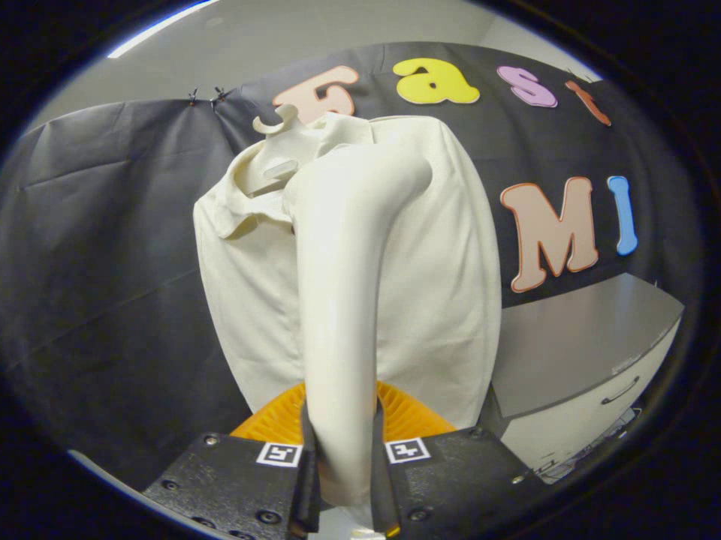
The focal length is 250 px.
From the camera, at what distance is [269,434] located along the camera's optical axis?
72mm

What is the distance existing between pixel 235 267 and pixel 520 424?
47.9cm

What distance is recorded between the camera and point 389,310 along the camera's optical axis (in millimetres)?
250

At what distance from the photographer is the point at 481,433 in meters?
0.061

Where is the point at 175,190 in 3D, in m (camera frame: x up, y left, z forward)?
(0.209, 0.401, 0.400)

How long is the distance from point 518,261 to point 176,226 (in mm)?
767

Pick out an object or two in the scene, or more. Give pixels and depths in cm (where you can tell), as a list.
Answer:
- pale hanger (278, 123)
- black cloth wall (106, 262)
- cream polo shirt (438, 299)
- grey cabinet (578, 337)
- cream garment steamer (343, 299)
- collar (249, 202): 27.8 cm

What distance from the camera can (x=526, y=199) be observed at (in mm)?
445

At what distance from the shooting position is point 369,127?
0.828 ft

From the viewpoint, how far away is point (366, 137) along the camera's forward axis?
25.2 cm

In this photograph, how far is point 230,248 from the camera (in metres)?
0.310

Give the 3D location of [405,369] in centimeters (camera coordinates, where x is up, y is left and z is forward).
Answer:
(-12.4, -5.1, 24.6)

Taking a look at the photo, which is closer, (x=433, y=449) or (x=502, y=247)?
(x=433, y=449)

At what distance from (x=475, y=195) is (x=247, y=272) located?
0.305 meters

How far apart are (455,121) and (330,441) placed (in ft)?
2.017

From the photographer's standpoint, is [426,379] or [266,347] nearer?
[426,379]

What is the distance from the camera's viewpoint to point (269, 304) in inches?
12.08

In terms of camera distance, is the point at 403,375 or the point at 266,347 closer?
the point at 403,375
